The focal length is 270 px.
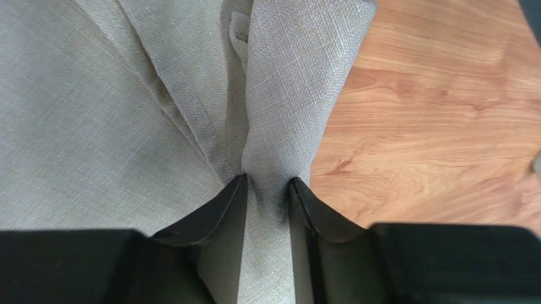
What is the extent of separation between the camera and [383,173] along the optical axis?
220 millimetres

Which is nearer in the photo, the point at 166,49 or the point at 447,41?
the point at 166,49

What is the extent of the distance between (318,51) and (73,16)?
9.7 centimetres

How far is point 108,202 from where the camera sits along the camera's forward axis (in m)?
0.132

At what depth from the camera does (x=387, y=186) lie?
229 mm

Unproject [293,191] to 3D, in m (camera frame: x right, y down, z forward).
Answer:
(0.012, 0.017, 0.119)

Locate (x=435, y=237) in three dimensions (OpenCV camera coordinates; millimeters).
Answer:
(21, 11, 33)

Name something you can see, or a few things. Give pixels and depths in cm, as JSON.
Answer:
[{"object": "napkin", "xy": [95, 126], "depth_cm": 11.8}]

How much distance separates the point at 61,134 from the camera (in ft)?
0.373

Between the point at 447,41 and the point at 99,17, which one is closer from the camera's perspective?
the point at 99,17

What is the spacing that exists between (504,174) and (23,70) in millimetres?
447

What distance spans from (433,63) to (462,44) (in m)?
0.033

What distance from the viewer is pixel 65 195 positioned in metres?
0.122

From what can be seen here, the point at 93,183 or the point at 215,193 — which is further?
the point at 215,193

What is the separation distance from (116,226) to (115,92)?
6.7 centimetres

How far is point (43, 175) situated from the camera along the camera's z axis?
4.55 inches

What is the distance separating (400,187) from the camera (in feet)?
0.779

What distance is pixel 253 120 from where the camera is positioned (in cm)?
13.3
